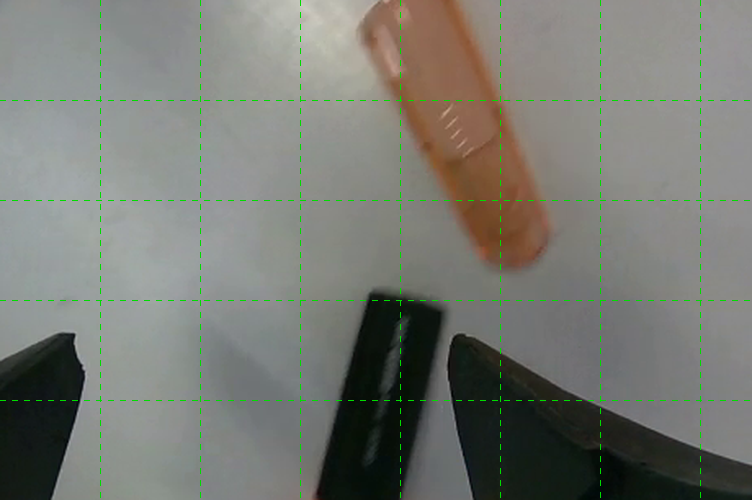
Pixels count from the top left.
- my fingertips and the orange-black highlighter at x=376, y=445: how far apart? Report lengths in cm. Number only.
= 7.2
